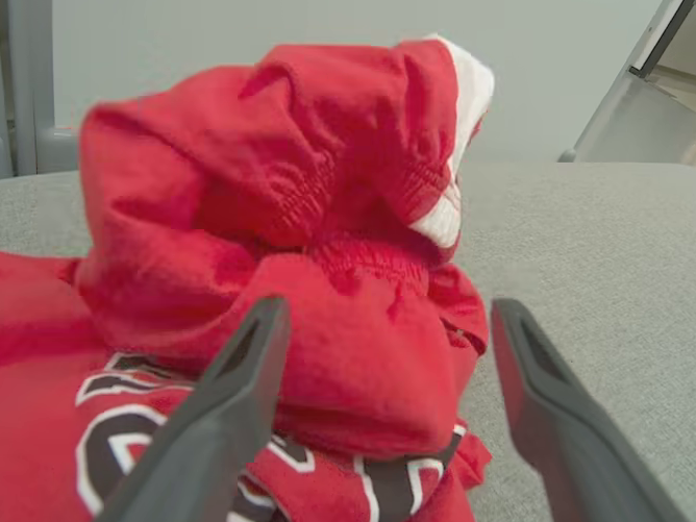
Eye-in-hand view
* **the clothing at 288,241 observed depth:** 13.5 centimeters
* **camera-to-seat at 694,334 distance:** 35.9 centimeters
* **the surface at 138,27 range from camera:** 52.6 centimeters
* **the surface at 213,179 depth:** 12.6 centimeters
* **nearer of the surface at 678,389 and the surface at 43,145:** The surface at 678,389
